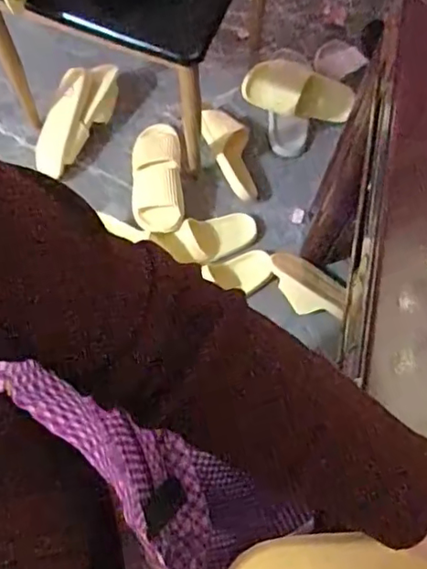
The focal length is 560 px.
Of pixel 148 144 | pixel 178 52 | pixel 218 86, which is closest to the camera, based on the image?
pixel 178 52

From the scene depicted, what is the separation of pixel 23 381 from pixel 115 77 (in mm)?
1201

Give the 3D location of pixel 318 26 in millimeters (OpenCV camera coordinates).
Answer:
(259, -634, 1365)

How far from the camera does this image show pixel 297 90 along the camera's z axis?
4.009ft

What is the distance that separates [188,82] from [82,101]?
400 mm

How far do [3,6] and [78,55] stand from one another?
447 mm

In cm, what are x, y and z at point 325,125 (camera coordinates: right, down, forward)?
(25.7, -36.7, 127.8)

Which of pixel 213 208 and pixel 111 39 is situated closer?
pixel 111 39

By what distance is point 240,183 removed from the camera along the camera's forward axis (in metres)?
1.28

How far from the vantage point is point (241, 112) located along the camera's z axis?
1.33 metres

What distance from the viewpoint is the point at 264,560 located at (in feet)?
1.09

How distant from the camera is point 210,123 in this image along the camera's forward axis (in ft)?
3.97

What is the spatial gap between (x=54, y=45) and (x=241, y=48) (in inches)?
18.08

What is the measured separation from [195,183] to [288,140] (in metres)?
0.24

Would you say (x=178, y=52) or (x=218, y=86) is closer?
(x=178, y=52)

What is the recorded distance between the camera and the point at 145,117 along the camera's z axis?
1336 mm

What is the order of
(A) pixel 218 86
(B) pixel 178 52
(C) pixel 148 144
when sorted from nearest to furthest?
(B) pixel 178 52 → (C) pixel 148 144 → (A) pixel 218 86

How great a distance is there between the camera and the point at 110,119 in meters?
1.30

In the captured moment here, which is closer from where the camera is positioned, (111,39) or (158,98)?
(111,39)

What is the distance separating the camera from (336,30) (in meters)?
1.36

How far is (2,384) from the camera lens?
0.21m

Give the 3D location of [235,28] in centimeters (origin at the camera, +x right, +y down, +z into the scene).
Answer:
(5.5, -64.2, 139.9)

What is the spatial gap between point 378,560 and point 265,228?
0.99 meters
